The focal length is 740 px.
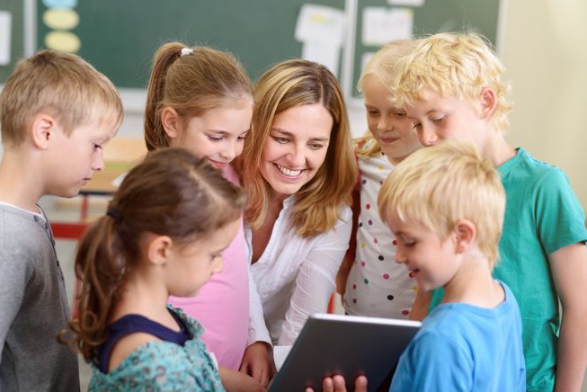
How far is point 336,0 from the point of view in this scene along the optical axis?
4741 millimetres

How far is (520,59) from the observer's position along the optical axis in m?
5.23

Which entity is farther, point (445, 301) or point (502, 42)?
point (502, 42)

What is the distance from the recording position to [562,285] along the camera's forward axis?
4.64ft

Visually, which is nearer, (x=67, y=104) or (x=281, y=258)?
(x=67, y=104)

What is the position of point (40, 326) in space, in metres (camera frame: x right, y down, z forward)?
(-0.44, 0.23, 1.28)

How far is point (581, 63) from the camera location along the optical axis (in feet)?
17.3

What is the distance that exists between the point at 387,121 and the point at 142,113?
3.37 m

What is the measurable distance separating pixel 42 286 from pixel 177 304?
1.07 ft

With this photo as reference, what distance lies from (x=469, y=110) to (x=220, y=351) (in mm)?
719

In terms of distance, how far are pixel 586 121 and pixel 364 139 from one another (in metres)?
3.83

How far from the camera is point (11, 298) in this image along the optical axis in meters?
1.16

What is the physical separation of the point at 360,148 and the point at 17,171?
95 cm

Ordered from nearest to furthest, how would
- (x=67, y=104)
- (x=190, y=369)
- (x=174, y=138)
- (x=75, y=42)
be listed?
(x=190, y=369)
(x=67, y=104)
(x=174, y=138)
(x=75, y=42)

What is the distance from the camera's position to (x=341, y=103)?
1.76 meters

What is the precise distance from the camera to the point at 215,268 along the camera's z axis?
117cm

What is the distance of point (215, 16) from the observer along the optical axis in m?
4.68

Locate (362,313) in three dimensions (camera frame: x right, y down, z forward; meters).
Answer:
(0.17, 0.28, 1.76)

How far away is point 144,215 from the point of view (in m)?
1.10

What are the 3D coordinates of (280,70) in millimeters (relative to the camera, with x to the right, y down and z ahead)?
(-32, -295, 1735)

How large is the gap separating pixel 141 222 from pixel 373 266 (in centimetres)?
77

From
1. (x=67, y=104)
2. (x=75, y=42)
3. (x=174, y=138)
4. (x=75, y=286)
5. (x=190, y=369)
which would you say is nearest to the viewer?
(x=190, y=369)

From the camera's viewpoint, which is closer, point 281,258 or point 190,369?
point 190,369
